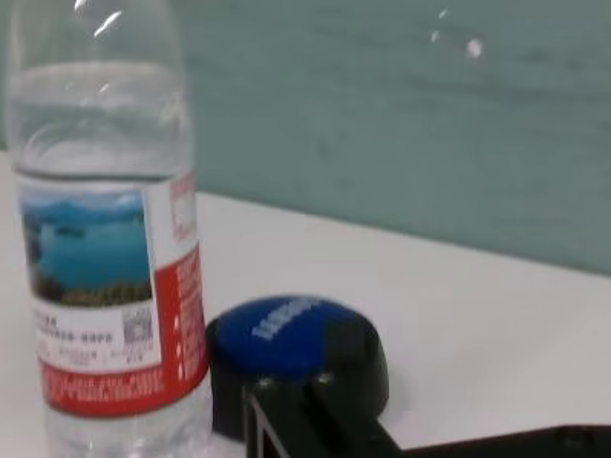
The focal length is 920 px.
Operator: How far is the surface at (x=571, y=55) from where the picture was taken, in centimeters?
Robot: 51.3cm
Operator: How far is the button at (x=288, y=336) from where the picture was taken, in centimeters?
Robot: 38.9cm
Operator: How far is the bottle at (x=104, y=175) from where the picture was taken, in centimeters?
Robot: 30.4cm
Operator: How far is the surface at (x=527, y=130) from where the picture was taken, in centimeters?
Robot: 54.2cm
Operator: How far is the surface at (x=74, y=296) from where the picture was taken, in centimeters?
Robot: 31.8cm
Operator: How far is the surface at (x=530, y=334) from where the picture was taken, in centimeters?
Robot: 47.8cm
